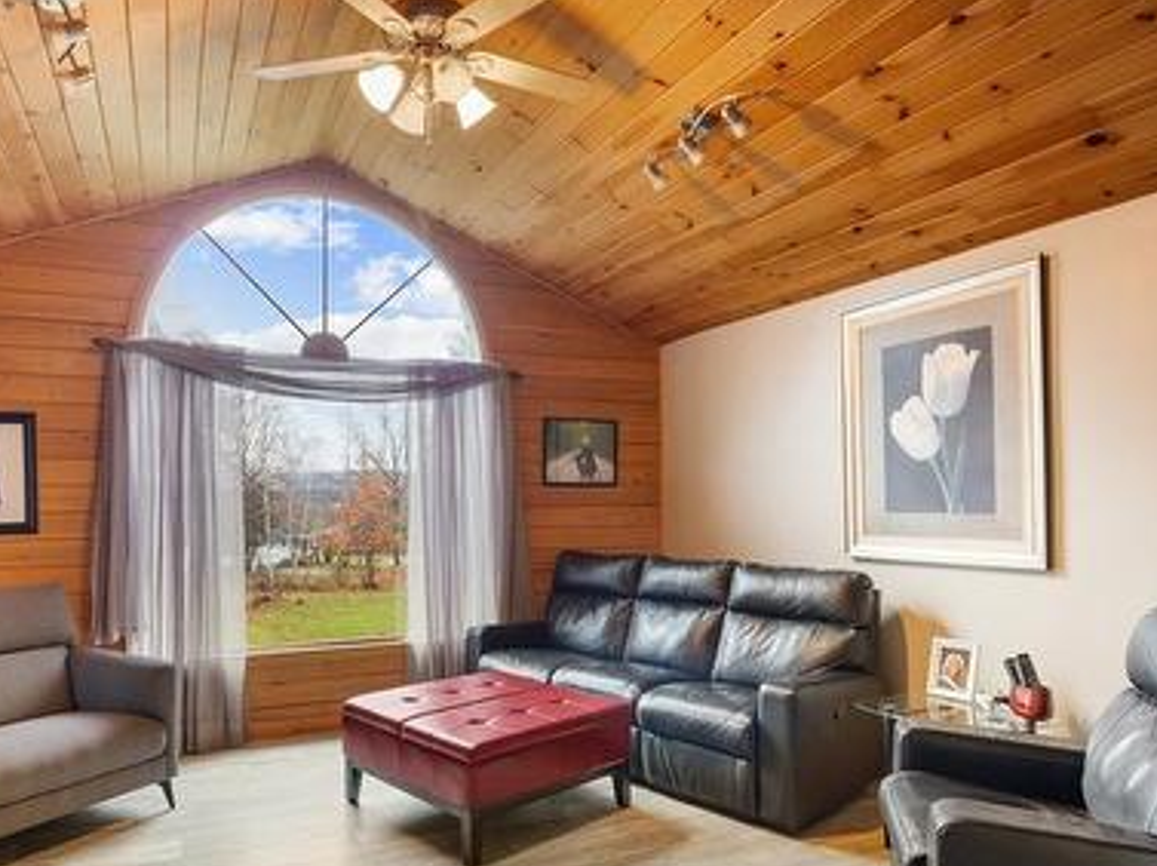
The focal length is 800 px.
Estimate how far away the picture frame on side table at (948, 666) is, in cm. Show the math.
Edges: (952, 637), (952, 703)
Real size ≈ 28.2 cm
Apparent size = 703 − 637 = 66 px
Depth = focal length × real size ÷ apparent size = 800 × 28.2 ÷ 66 = 341.8 cm
